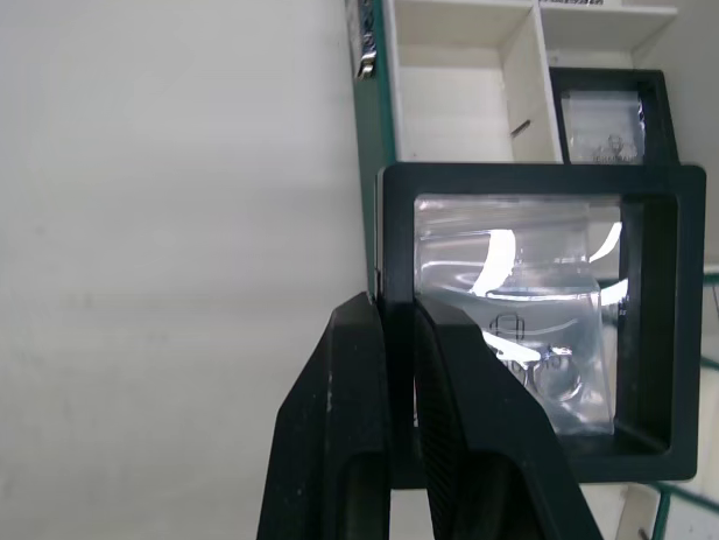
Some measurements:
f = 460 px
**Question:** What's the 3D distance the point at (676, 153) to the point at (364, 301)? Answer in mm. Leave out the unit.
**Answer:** 202

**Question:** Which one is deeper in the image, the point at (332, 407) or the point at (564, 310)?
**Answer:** point at (564, 310)

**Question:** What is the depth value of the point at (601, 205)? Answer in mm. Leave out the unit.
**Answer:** 110

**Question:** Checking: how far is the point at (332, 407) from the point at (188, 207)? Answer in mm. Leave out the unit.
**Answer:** 160

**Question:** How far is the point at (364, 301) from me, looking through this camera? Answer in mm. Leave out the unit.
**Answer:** 95

